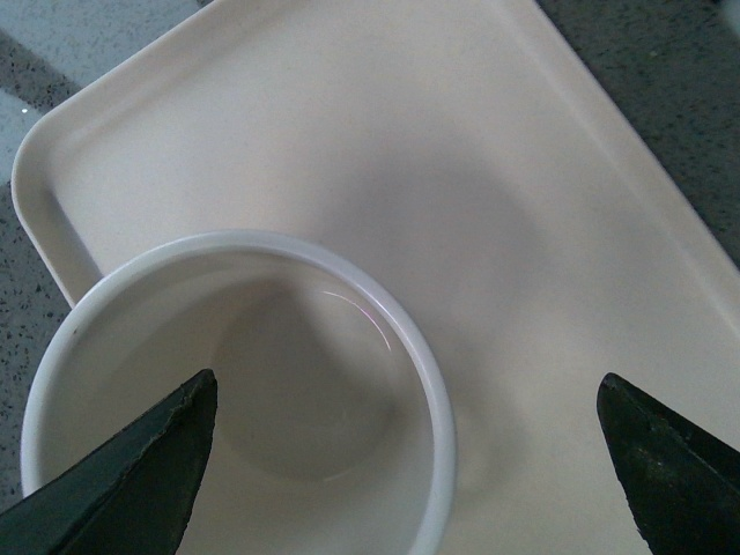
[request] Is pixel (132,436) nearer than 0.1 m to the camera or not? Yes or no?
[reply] yes
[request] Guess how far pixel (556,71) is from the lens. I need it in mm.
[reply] 191 mm
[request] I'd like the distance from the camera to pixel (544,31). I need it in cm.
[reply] 18.9 cm
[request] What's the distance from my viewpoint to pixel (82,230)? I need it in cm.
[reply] 19.3 cm
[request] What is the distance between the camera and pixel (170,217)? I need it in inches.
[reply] 7.6 in
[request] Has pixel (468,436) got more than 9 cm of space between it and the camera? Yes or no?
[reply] yes
